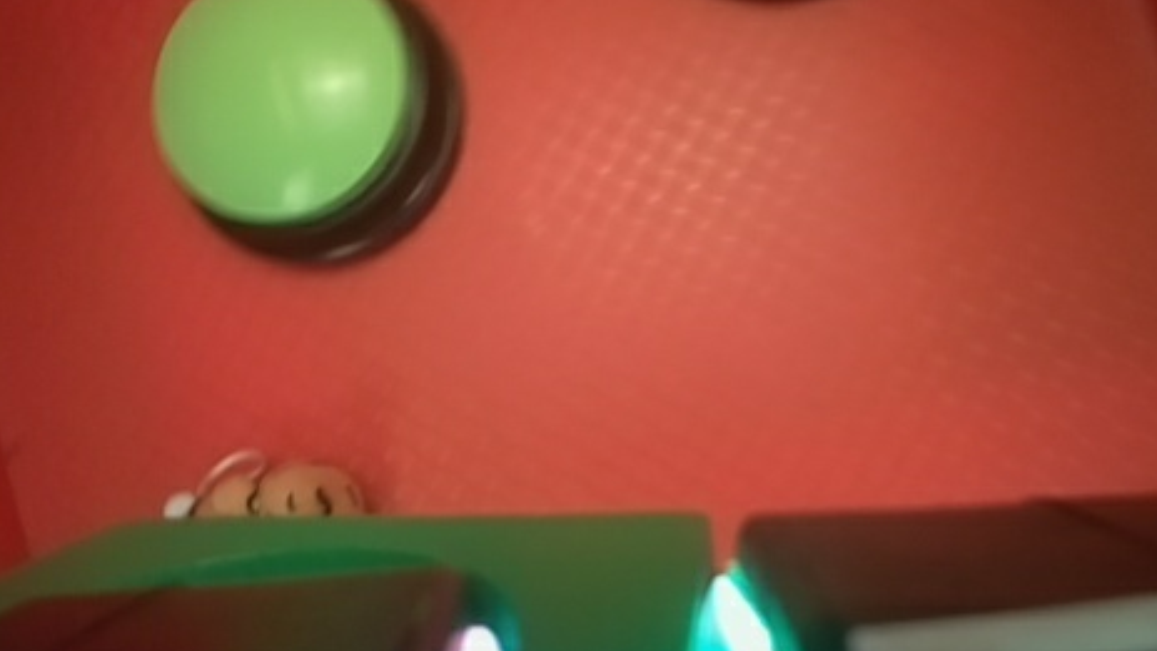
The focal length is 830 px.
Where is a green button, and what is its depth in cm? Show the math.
Location: (283, 88)
Edge pixels: (155, 89), (412, 89)
Size in pixels = 412 - 155 = 257 px
Actual size ≈ 7.2 cm
Depth = focal length · actual size / size in pixels = 830 · 7.2 / 257 = 23.3 cm
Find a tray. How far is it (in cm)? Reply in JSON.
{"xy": [936, 233], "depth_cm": 23.8}
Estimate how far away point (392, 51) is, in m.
0.218
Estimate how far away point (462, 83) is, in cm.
24.8
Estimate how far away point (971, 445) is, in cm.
23.6
